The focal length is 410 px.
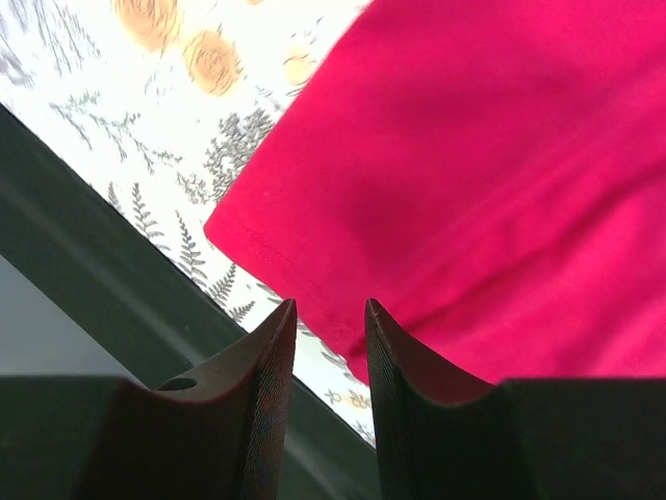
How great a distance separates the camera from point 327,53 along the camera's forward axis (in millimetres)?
167

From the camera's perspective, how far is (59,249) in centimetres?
28.4

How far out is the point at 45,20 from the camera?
20.9 centimetres

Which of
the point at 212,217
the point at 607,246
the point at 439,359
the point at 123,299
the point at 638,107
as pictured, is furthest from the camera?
the point at 123,299

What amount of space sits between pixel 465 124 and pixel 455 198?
1.14 inches

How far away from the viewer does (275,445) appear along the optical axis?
94 millimetres

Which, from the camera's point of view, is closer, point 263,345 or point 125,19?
point 263,345

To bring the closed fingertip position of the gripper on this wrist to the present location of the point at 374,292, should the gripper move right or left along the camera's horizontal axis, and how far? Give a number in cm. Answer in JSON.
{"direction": "right", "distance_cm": 2.1}

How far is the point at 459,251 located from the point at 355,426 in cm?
14.0

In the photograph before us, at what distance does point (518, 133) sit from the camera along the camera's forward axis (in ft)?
0.483

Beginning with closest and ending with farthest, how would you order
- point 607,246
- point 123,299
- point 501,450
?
point 501,450 → point 607,246 → point 123,299

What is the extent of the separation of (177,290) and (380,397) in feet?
0.647

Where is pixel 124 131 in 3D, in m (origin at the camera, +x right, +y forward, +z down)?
(-0.114, 0.222, -0.067)

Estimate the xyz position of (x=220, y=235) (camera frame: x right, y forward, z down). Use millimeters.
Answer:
(-62, 224, -10)

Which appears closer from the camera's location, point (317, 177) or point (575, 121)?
point (575, 121)

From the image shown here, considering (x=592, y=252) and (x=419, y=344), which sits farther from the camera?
(x=592, y=252)

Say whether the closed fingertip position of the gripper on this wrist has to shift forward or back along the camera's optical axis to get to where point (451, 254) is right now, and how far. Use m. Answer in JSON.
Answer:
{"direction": "forward", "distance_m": 0.029}

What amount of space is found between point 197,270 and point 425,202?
5.71 inches

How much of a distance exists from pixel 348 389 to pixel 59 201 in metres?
0.220

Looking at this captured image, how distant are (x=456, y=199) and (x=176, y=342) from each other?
0.212 metres

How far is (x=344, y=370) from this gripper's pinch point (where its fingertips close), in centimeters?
10.1

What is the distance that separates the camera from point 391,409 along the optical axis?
0.078 metres

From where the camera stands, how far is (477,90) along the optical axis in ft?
0.479

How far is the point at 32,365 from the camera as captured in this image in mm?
371

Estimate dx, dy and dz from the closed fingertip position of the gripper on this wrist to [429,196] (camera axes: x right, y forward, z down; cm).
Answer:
(4.1, 2.1, -4.3)

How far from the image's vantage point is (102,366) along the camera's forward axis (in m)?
0.329

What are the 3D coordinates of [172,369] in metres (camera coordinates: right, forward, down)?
(-0.117, 0.296, 0.083)
